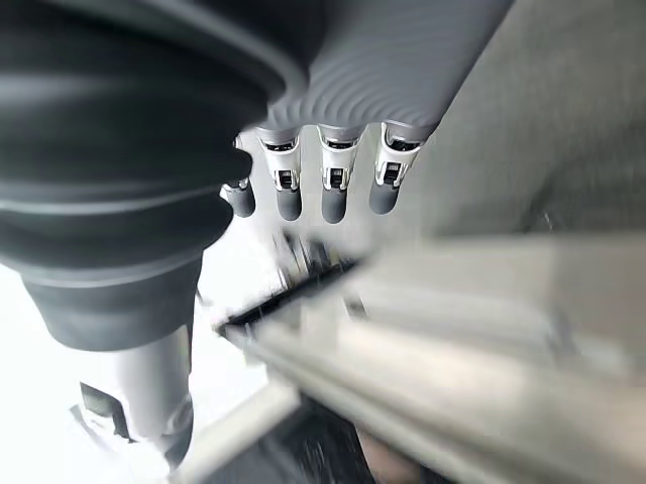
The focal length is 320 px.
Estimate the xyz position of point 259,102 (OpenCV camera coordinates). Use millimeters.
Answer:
(-10, -32, 64)

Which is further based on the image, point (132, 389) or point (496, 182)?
point (496, 182)

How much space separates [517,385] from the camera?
17.2 centimetres

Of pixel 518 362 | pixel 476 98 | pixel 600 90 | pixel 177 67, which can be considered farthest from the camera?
pixel 476 98

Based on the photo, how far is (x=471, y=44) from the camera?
0.066 metres

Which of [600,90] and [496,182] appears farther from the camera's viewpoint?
[496,182]

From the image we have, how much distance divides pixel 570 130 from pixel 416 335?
53.0cm

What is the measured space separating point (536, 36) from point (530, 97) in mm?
91

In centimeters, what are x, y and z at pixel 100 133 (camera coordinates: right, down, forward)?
(-3.0, -1.8, 4.6)

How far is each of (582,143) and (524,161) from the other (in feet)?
0.298

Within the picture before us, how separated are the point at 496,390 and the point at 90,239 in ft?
0.653

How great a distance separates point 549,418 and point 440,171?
2.231 ft

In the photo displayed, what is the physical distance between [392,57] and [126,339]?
8.1cm

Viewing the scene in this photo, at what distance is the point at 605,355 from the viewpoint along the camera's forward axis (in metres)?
0.170

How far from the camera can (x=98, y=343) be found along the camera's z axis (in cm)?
6.5

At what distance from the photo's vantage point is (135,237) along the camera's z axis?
0.183 ft

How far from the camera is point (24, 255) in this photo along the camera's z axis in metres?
0.050

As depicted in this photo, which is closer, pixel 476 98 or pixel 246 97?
pixel 246 97

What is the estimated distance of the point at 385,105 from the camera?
0.273 ft

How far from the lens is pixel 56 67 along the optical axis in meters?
0.040

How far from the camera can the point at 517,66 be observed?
1.784 feet

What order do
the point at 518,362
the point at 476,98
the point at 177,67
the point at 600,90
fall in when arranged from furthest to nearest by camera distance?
the point at 476,98, the point at 600,90, the point at 518,362, the point at 177,67

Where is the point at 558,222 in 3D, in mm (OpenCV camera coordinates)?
(471, -69, 600)
